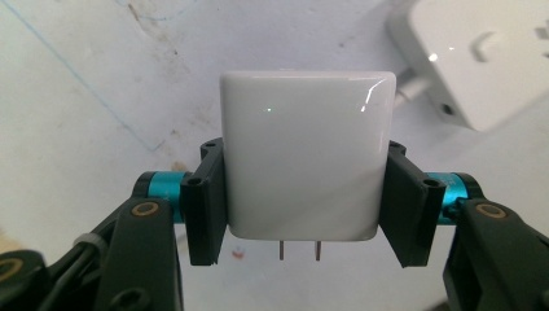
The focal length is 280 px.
(1) would the white charger block seen at <307, 119> travel farther from the camera or closer to it on its way to the white square plug adapter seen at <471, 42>?
Solution: farther
(2) Tell me if the white charger block seen at <307, 119> is up or down from the white square plug adapter in this photo.
Solution: down
(3) For a robot that picked up the white square plug adapter, which way would it carry it to reach the white charger block seen at <307, 119>, left or right in the frame?
Solution: left
(4) Is the white charger block seen at <307, 119> slimmer than 3 centimetres? Reply YES or NO.
Solution: NO
